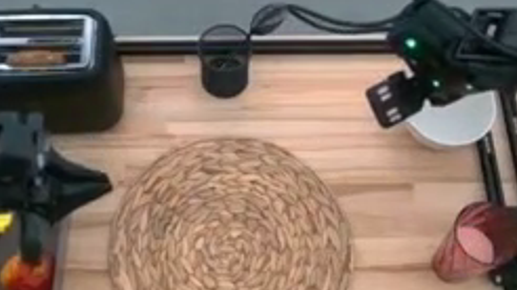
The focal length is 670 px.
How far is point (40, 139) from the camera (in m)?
0.782
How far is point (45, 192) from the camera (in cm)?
71.1
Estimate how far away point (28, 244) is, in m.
0.662
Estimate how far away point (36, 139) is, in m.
0.779
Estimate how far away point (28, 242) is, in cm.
66.1
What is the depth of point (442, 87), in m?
0.800
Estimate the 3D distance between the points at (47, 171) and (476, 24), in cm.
49.7
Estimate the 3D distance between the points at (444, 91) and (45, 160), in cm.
47.6
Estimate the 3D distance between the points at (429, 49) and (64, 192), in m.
0.429
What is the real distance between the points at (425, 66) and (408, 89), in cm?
3.9
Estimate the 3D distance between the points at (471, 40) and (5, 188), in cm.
51.5
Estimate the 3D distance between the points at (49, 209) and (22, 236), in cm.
5.3
